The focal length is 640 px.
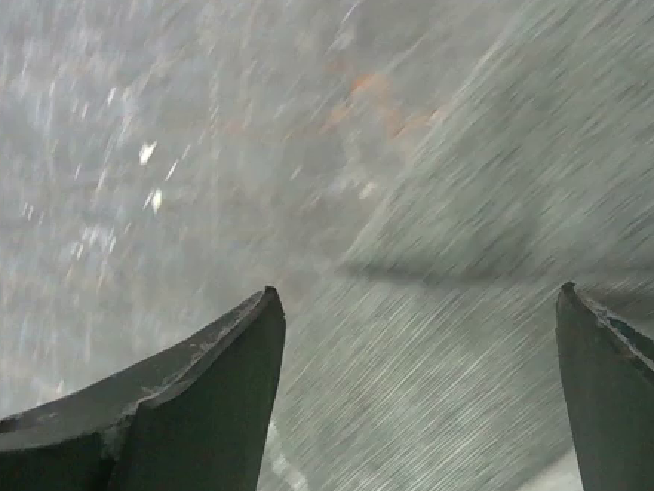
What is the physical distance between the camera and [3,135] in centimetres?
42.9

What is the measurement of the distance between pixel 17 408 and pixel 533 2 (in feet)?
1.214

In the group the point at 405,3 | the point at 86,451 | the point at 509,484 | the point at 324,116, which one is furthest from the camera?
the point at 324,116

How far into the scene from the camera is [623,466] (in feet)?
0.311

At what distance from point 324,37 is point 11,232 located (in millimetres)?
263

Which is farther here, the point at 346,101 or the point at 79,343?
the point at 79,343

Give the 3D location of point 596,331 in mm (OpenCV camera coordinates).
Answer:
(49, 16, 110)

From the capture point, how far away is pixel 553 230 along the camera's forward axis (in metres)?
0.167

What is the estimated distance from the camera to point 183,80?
305mm

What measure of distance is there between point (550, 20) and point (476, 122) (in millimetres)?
34

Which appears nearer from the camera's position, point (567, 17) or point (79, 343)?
point (567, 17)

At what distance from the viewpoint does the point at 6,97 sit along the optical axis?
1.399 ft

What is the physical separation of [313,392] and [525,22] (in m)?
0.130

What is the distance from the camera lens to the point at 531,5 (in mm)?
171

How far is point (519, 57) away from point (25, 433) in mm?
147

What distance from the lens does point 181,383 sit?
9.5cm

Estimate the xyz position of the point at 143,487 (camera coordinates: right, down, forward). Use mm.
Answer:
(-21, 29, 81)

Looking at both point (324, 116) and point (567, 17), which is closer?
point (567, 17)

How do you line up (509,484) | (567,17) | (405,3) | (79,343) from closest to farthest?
1. (567,17)
2. (509,484)
3. (405,3)
4. (79,343)

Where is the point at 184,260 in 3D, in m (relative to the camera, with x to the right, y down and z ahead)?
(-0.062, 0.006, 0.301)

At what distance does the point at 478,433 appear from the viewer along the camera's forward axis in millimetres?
180

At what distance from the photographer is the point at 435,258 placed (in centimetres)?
18.6

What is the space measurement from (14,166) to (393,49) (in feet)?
0.942
